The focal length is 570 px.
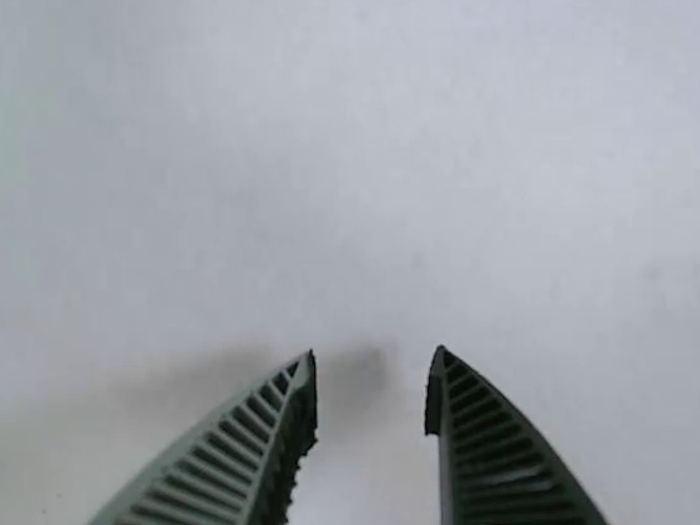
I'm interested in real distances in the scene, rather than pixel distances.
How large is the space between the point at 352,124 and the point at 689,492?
5.74 inches

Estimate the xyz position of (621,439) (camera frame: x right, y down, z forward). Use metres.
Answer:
(0.078, 0.051, 0.165)

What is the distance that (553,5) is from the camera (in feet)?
0.558

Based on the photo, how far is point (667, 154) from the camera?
0.169 meters

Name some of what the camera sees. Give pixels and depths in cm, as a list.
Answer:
- bare white table [350, 130]: 16.6 cm

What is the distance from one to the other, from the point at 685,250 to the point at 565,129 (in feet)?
0.164

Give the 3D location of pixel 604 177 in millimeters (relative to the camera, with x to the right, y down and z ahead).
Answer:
(74, -25, 166)

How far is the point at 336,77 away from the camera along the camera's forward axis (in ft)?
0.546

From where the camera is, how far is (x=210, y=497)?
0.086 meters

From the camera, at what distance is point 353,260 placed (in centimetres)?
16.5

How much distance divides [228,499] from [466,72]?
5.24 inches

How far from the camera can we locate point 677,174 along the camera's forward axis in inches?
6.64

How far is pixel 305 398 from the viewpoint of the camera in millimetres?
122

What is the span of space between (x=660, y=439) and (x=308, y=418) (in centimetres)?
10.9

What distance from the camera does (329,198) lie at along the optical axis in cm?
16.6
